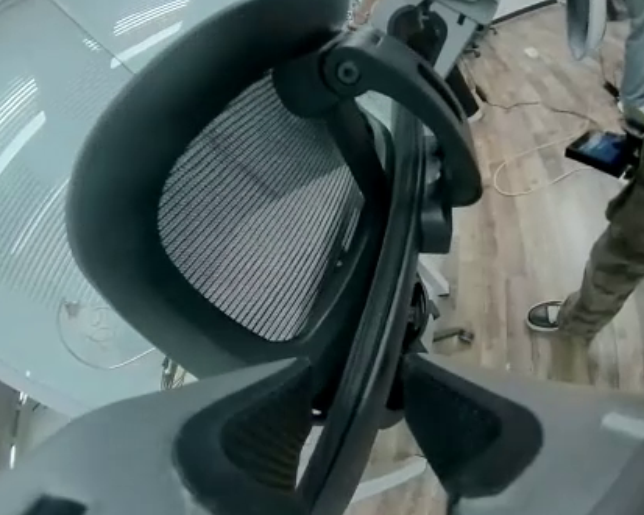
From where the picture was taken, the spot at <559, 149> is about 78.6 cm away.
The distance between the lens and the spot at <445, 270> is 101.6 cm.
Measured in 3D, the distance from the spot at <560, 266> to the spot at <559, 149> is 70.6 cm.
